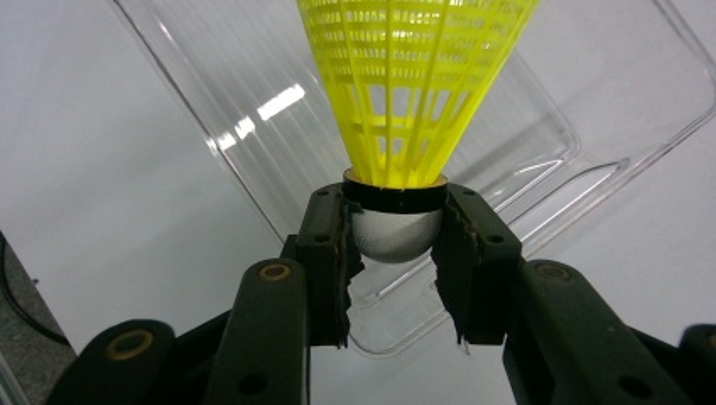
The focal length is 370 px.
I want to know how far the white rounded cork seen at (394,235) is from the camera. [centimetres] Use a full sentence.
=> Looking through the camera, the white rounded cork seen at (394,235) is about 9 centimetres away.
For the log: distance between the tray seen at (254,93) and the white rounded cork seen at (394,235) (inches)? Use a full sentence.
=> Between the tray seen at (254,93) and the white rounded cork seen at (394,235), the distance is 5 inches.
